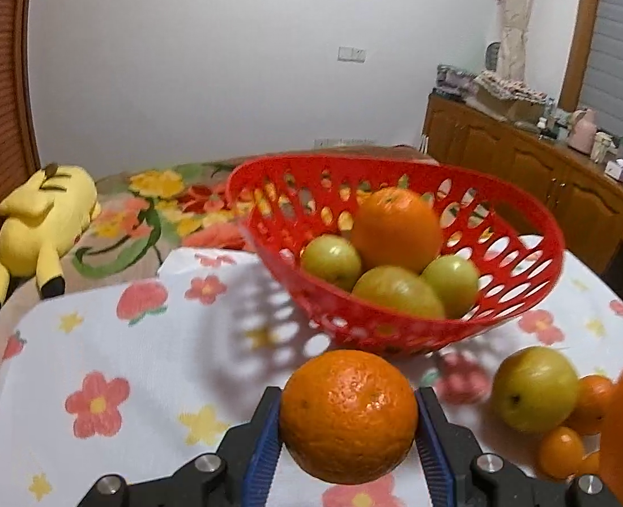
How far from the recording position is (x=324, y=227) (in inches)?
12.62

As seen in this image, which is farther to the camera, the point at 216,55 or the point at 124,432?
the point at 216,55

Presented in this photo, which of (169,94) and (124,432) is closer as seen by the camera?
(124,432)

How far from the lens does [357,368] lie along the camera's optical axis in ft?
0.331

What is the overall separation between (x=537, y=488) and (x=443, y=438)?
0.099ft

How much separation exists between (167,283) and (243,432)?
237mm

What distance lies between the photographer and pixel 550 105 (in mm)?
1489

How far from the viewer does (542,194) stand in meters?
1.347

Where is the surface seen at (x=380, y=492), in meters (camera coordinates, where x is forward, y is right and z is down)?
(0.154, 0.035, 0.129)

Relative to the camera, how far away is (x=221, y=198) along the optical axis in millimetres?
1054

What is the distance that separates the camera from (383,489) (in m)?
0.156

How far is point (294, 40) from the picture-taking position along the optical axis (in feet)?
5.594

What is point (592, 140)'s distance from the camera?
123.2cm

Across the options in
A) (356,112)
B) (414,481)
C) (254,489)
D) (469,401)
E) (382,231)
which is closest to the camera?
(254,489)

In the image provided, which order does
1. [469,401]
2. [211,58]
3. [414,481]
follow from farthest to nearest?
[211,58]
[469,401]
[414,481]

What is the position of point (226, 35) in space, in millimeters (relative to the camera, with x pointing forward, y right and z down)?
(1583, -485, -1192)

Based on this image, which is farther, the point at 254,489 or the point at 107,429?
the point at 107,429

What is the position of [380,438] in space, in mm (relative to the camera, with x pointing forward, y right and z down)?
(83, 18, 50)

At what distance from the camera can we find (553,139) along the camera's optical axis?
1412mm

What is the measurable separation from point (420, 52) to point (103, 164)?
2033 mm

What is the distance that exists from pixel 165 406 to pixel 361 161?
271 millimetres

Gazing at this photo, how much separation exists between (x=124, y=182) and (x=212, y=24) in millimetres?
1071

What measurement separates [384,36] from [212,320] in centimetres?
212.7
